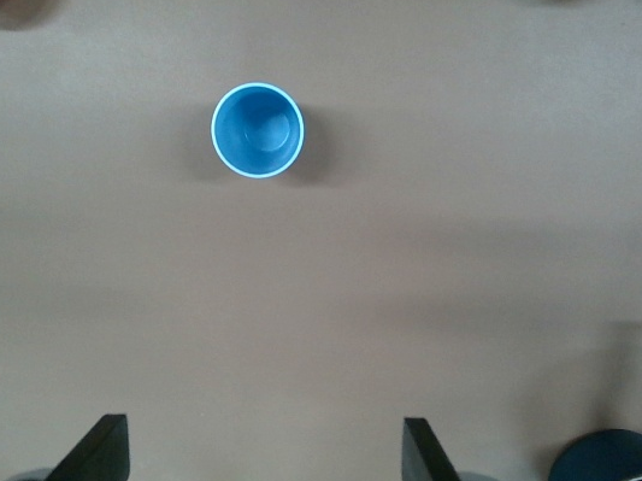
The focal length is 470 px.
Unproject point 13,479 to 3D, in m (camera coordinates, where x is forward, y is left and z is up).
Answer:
(0.603, 0.421, -0.327)

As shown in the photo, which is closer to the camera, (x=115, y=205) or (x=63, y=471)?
(x=63, y=471)

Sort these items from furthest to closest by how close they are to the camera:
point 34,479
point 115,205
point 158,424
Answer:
point 158,424
point 115,205
point 34,479

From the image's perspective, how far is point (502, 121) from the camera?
0.504 meters

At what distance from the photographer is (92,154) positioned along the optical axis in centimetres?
50.1

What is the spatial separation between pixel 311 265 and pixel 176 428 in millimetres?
283

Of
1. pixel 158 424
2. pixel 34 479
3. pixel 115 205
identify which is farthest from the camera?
pixel 158 424

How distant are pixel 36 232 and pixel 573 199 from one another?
60.7 centimetres

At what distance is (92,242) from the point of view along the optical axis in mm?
525

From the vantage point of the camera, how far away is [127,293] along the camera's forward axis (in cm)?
54.1

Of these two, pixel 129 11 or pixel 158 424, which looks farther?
pixel 158 424

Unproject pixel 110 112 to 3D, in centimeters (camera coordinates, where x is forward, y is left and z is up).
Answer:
(49.1, 22.5, 13.7)

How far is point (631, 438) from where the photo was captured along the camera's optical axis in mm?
581

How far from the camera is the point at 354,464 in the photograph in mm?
607

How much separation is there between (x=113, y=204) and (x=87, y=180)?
0.038m

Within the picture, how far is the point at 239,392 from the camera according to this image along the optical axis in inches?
22.69

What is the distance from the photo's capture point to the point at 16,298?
53.9 centimetres

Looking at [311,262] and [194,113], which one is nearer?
[194,113]

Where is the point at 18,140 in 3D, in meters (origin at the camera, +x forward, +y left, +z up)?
(0.495, 0.330, 0.110)

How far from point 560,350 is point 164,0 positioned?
593mm

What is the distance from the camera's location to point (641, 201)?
52.9 centimetres

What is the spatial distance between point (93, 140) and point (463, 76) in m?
0.398

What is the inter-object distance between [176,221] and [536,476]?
1.875ft
